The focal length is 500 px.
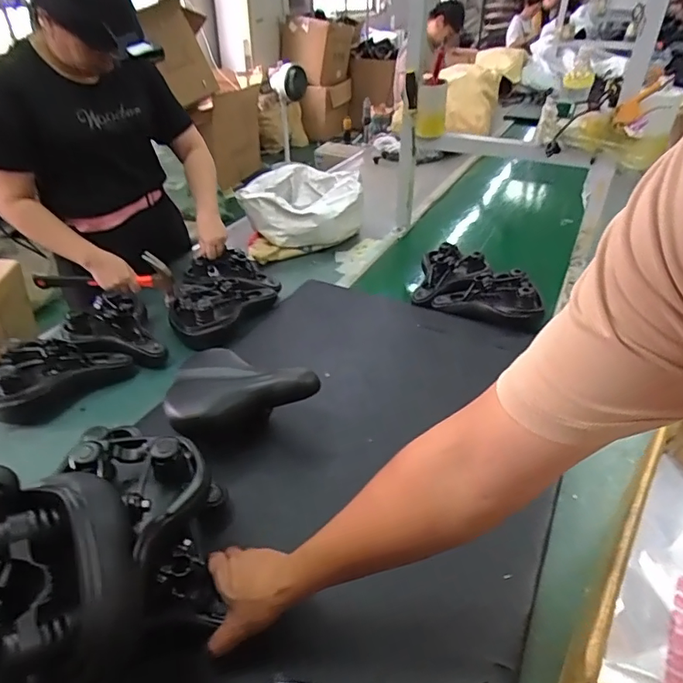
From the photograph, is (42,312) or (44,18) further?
(42,312)

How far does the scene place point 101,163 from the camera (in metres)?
1.257

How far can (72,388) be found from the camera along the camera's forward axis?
95.8 centimetres

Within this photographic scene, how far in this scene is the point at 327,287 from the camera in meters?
1.288

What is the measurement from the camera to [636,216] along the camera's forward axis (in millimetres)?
296

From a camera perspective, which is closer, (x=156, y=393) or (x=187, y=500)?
(x=187, y=500)

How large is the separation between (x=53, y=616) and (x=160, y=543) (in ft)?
0.546

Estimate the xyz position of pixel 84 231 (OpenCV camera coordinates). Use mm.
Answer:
(-634, -272, 1226)

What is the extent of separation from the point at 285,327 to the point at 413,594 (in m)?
0.609

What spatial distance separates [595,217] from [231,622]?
1.268 metres

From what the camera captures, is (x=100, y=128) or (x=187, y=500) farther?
(x=100, y=128)

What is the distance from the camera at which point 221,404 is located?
80.5 cm

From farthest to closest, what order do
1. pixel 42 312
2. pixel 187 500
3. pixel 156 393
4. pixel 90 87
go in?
pixel 42 312, pixel 90 87, pixel 156 393, pixel 187 500

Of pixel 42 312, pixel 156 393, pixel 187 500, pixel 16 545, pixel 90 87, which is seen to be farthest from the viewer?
pixel 42 312

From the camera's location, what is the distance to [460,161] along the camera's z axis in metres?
2.087

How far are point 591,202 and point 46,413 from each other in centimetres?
135.2

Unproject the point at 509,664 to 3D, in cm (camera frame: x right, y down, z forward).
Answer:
(19.5, 37.4, 57.5)

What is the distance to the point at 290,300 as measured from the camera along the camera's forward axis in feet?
3.984

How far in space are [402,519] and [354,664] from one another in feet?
0.870

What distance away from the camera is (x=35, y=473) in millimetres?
874

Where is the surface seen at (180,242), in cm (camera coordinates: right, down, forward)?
(-47.5, -29.0, 145.9)

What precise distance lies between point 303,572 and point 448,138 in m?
1.250

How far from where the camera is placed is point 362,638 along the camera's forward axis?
611mm
